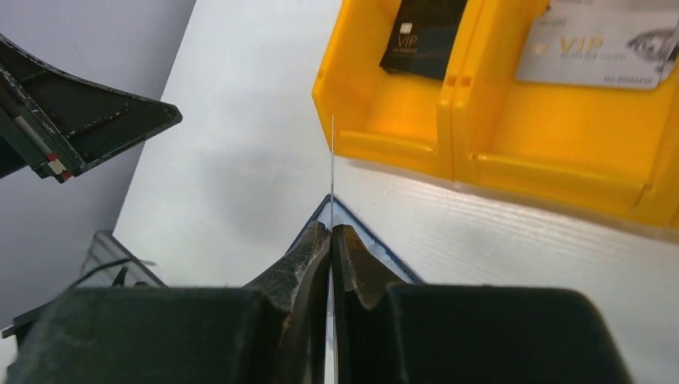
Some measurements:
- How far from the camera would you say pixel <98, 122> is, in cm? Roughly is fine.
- around 24 cm
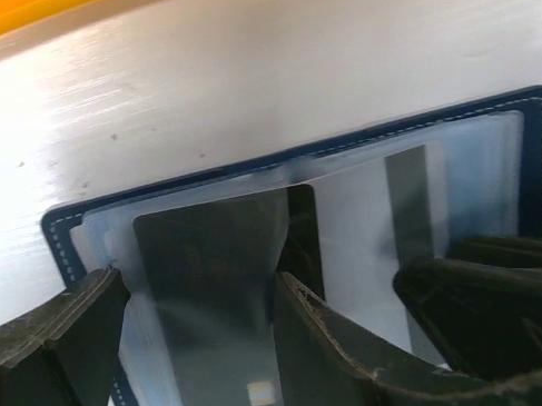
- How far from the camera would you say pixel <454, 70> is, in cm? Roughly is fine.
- around 15 cm
